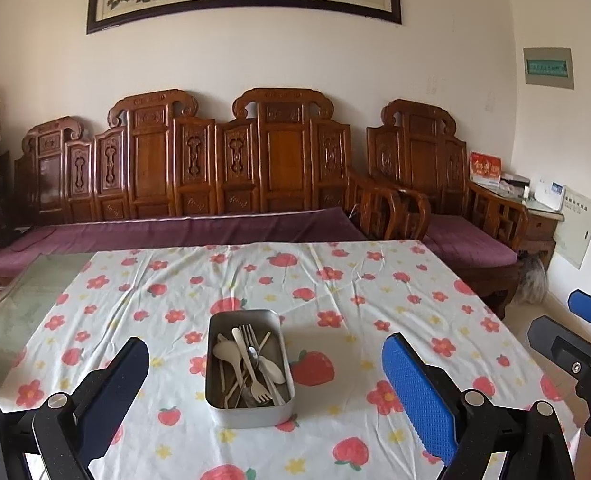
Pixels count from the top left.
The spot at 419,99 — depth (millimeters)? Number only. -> 1492
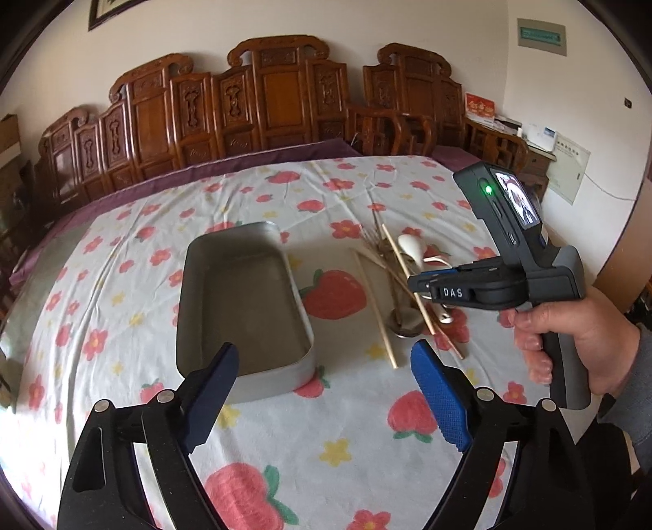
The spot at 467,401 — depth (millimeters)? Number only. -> 70
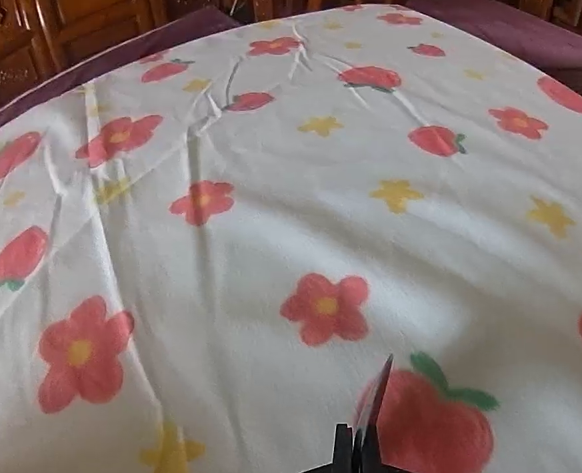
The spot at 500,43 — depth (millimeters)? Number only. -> 655
